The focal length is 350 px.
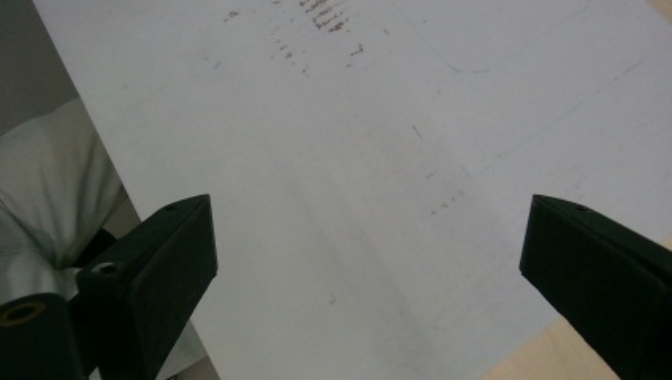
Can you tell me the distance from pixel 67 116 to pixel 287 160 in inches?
14.00

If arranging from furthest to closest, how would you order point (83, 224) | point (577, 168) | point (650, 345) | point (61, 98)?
point (61, 98), point (83, 224), point (577, 168), point (650, 345)

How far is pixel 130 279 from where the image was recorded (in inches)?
2.36

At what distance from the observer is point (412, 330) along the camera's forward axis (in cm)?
26.0

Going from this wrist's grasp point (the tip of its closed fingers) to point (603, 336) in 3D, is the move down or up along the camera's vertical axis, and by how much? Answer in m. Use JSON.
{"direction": "down", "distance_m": 0.024}

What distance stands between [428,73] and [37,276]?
0.482 metres

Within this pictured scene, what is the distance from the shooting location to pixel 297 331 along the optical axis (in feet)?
0.856

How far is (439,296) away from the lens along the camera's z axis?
0.266m

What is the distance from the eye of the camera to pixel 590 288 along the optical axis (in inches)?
2.88

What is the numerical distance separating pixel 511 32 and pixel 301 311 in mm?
316

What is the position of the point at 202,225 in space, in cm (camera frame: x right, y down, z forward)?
(-3.3, 0.9, 8.6)

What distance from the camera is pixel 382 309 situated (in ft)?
0.866

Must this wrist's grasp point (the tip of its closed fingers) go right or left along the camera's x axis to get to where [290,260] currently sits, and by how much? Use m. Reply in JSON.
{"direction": "left", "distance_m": 0.044}

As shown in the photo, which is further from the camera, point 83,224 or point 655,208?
point 83,224

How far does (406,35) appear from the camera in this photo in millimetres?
326

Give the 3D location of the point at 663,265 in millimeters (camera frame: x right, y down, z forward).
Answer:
(59, 14, 61)

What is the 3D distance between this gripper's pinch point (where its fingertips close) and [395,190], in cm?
18.0

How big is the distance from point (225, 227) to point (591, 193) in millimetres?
304

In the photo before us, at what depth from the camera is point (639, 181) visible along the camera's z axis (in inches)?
11.25

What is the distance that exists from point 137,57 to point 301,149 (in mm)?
187

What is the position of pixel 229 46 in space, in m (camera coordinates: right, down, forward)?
(-0.101, -0.136, 0.327)

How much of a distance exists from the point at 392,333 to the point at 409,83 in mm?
214

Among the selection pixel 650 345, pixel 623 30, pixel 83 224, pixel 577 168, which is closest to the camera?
pixel 650 345

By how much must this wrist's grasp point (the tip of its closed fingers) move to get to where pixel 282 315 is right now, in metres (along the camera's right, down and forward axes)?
(-0.049, 0.090, 0.152)

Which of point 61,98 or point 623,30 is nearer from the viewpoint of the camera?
point 623,30

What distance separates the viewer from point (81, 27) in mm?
337

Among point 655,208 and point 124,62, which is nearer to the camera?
point 655,208
